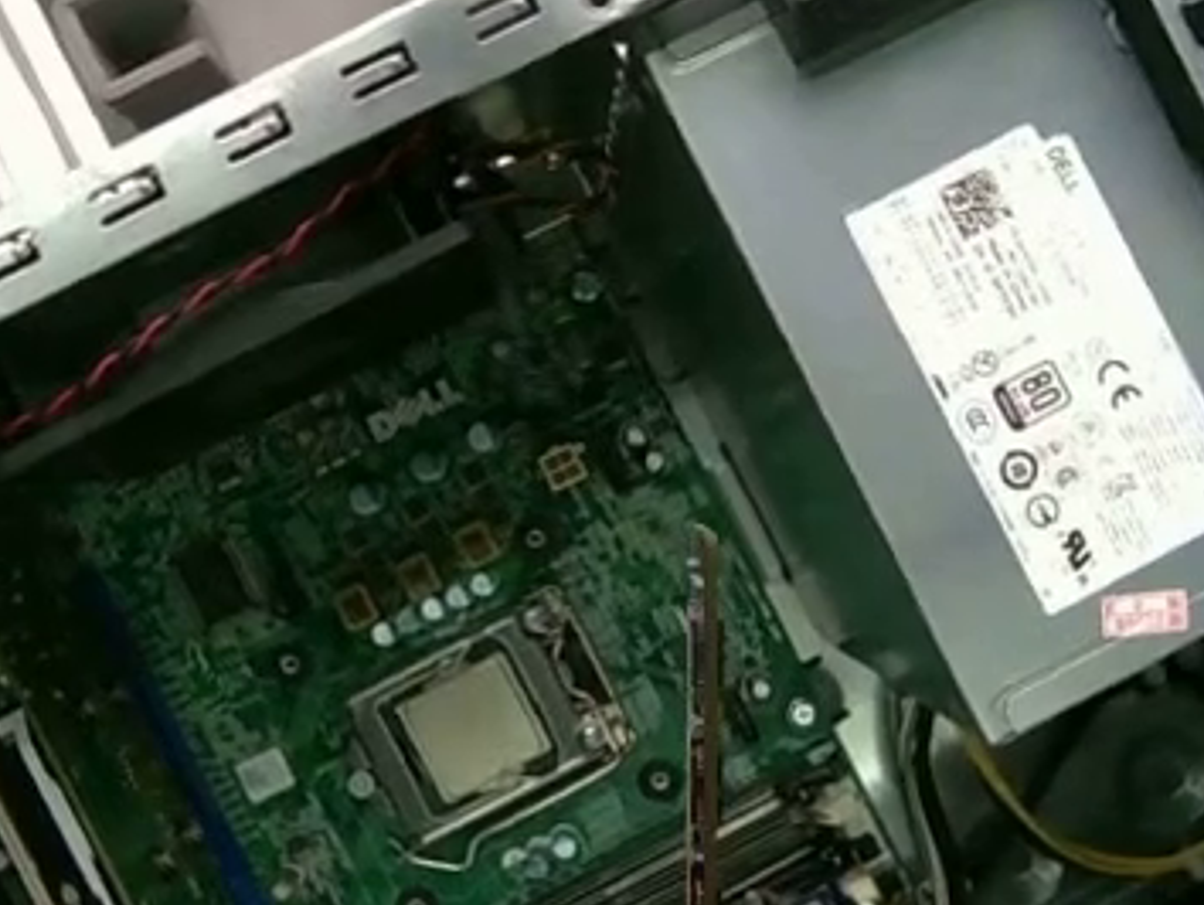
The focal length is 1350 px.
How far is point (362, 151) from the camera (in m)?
0.22
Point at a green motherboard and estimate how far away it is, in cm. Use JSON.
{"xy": [369, 729], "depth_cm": 36.2}
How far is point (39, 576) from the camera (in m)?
0.33
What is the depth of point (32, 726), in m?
0.29
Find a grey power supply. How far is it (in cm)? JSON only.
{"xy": [1005, 375], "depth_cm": 23.3}
